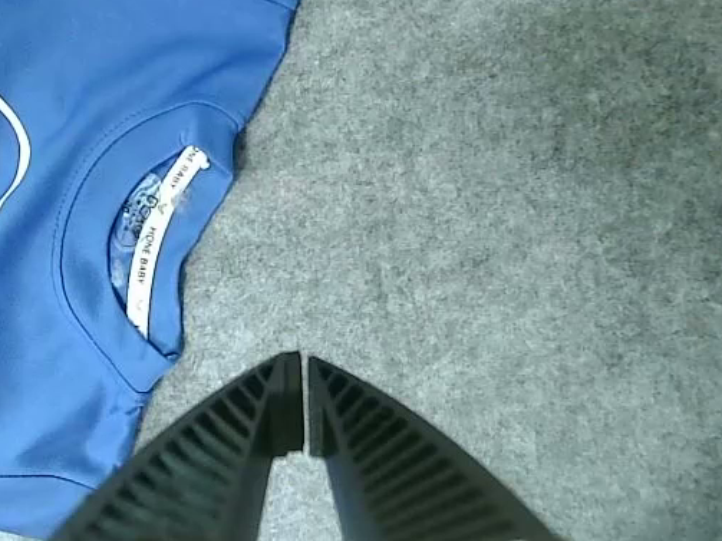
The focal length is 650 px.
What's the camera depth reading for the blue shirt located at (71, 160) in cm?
Approximately 24.3 cm.
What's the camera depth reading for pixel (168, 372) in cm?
Approximately 26.2 cm.
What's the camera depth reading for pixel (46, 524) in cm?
Approximately 26.3 cm.
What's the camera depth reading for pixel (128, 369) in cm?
Approximately 25.4 cm.
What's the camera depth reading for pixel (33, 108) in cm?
Approximately 24.1 cm.
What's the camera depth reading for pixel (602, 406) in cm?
Approximately 26.0 cm.
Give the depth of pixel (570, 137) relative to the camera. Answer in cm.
Approximately 24.1 cm.
